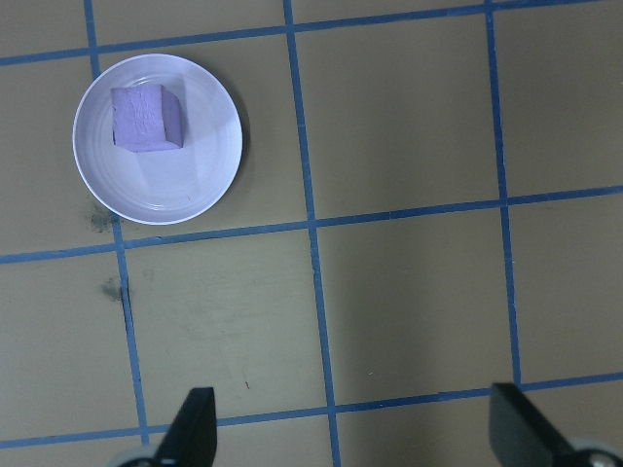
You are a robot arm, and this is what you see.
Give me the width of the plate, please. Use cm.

~19.5 centimeters.

